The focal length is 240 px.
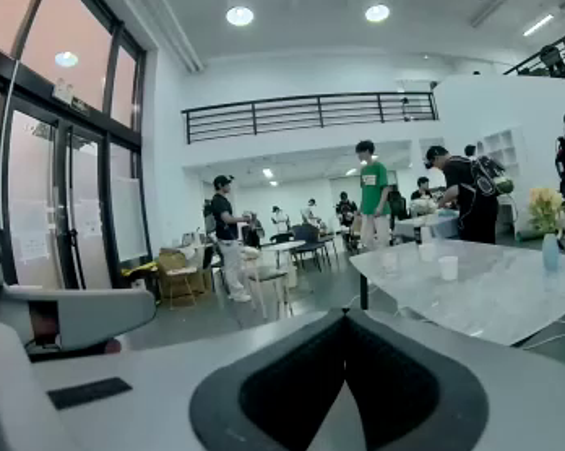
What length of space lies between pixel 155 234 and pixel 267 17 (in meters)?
5.26

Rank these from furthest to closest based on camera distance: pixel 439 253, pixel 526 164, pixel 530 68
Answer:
pixel 530 68 > pixel 526 164 > pixel 439 253

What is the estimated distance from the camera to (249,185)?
21.883 ft

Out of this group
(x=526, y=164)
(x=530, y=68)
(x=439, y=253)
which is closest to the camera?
(x=439, y=253)

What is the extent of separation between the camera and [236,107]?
525.6 centimetres

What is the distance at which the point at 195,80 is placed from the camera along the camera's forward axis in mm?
5279

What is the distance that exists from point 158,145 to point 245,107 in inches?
82.28

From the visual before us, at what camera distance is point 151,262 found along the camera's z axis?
408.2 cm

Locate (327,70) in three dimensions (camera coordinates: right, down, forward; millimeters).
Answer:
(925, -3706, 5118)

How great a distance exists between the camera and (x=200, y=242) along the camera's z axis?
4.41m

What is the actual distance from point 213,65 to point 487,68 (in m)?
7.75

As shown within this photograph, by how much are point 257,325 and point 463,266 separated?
2157 mm

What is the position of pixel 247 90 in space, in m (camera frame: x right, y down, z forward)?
(-0.918, -3.061, 5.237)

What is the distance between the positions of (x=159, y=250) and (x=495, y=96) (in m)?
6.44

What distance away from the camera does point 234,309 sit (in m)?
3.15

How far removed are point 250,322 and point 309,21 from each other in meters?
6.19

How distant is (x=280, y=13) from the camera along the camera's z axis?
4639 mm

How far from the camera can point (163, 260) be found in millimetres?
3795

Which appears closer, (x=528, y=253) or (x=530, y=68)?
(x=528, y=253)

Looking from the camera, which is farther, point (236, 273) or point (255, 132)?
point (255, 132)

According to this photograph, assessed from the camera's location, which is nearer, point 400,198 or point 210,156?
point 400,198

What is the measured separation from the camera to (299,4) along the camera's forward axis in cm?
438.6

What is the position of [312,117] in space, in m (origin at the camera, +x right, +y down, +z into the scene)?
(0.603, -2.407, 5.144)
